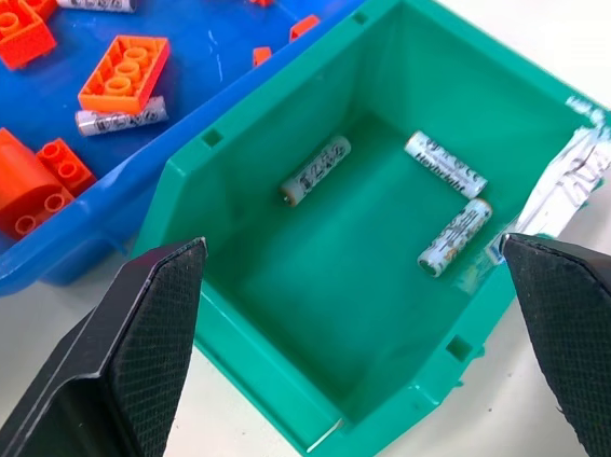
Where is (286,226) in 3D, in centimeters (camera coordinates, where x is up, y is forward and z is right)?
(0.1, 23.9, -1.1)

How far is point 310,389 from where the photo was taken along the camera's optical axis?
162mm

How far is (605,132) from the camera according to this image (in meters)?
0.184

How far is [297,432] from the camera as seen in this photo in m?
0.163

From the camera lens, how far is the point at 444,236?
9.30 inches

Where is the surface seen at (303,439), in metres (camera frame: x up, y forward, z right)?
(-0.080, 0.162, -0.001)

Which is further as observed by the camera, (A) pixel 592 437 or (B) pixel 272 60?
(B) pixel 272 60

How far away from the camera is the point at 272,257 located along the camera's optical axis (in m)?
0.231

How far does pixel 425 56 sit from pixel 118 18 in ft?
0.676

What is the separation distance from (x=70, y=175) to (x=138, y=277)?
17.8cm

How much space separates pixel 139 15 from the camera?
0.283 m

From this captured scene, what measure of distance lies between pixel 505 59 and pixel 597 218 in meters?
0.128

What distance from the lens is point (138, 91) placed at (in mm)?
234

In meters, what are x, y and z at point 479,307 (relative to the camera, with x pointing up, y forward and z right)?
(-0.028, 0.153, 0.062)

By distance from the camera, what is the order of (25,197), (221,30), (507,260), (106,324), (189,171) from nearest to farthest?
1. (106,324)
2. (507,260)
3. (189,171)
4. (25,197)
5. (221,30)

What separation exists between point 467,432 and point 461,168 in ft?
0.461

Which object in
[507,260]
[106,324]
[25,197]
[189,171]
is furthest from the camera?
[25,197]

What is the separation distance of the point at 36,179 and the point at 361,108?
7.27 inches

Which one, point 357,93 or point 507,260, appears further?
point 357,93

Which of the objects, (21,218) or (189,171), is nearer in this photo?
(189,171)

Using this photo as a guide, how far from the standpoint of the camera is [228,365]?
0.173 meters

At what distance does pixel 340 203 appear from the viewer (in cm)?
24.8

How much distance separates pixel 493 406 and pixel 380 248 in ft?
0.314
